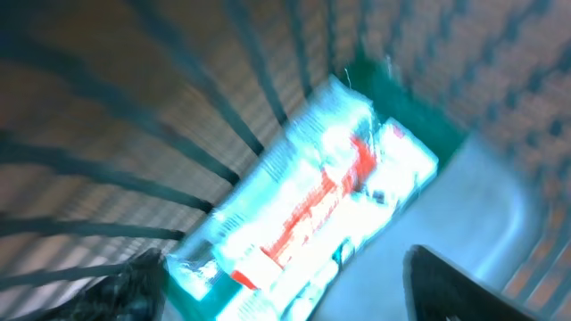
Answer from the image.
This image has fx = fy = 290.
[INFO] proximity winner the packet @ (313, 205) vs the basket @ (509, 61): The basket
[INFO] proximity winner the spot at (151, 169) vs the spot at (547, 254): The spot at (151, 169)
[INFO] proximity winner the spot at (207, 204) vs the spot at (66, 154): The spot at (66, 154)
[INFO] sensor-to-spot at (393, 35) distance: 231mm
